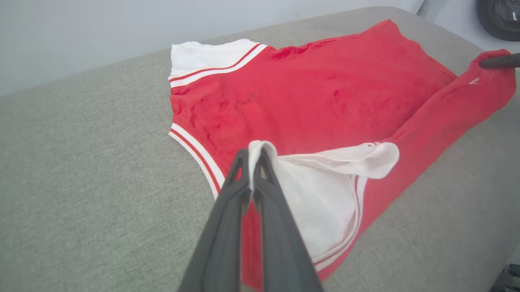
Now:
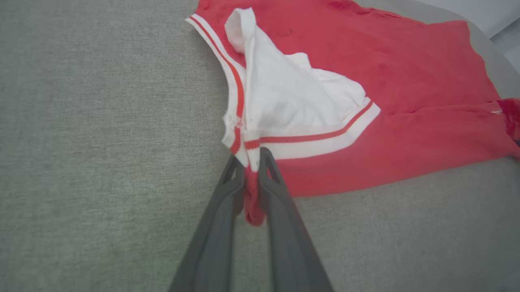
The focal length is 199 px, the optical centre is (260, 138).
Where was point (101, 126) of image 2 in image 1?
[129, 250]
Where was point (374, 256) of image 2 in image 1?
[398, 264]
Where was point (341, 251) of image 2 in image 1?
[368, 273]
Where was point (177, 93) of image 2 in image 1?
[180, 193]
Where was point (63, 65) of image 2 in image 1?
[79, 208]
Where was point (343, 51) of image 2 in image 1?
[300, 94]
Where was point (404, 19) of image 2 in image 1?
[338, 40]
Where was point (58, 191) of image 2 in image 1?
out of view
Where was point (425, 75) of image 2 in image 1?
[374, 83]
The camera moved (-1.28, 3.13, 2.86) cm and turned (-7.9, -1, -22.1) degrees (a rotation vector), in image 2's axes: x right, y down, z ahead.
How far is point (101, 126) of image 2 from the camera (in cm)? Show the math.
In image 1: (129, 250)
Lens distortion: small
With the camera's turn undone = (129, 250) rotated by (7.9, 1, 22.1) degrees = (114, 164)
Parallax in y = 164 - 126 = 38 px
Pixels from centre = 164 - 138 = 26 px
Depth = (focal length * move down - pixels from centre * move ahead) / parallax = (199 * 3.13 - 26 * 2.86) / 38 = (622.87 - 74.36) / 38 = 548.51 / 38 = 14.4 cm
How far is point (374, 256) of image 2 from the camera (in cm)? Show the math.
In image 1: (398, 264)
Lens distortion: too large to triangulate
Depth ≈ 15.4 cm
